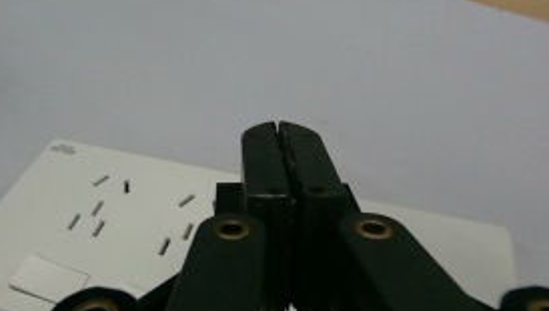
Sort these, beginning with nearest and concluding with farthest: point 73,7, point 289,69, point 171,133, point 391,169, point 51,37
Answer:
point 391,169, point 171,133, point 289,69, point 51,37, point 73,7

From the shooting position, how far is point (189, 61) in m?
0.297

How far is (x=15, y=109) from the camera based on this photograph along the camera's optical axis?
27.0cm

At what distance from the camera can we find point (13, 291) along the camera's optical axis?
0.161 m

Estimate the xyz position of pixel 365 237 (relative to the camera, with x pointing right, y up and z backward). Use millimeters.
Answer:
(14, -13, -70)

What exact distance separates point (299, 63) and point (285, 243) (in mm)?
227

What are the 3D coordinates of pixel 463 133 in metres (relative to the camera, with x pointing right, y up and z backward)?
(0.101, 0.012, -0.241)

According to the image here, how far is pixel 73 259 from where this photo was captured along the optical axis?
169 millimetres

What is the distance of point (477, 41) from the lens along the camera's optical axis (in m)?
0.297

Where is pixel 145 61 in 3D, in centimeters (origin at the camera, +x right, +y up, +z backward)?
(-9.2, 6.7, -30.1)

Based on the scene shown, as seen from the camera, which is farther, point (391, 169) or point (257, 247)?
point (391, 169)

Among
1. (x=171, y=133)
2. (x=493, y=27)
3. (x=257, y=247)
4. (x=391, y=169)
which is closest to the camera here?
(x=257, y=247)

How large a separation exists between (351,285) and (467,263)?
0.114 m

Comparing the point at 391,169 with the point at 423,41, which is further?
the point at 423,41

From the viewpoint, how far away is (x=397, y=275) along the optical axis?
62 mm

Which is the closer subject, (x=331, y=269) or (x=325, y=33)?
(x=331, y=269)

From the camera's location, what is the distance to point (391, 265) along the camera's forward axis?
0.064 meters

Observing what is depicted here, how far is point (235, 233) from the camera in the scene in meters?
0.071

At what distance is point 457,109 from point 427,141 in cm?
3.3

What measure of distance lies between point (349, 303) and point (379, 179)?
157 millimetres

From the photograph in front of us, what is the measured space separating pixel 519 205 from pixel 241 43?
0.198 metres

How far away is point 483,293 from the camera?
154 millimetres

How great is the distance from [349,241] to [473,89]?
22.9cm
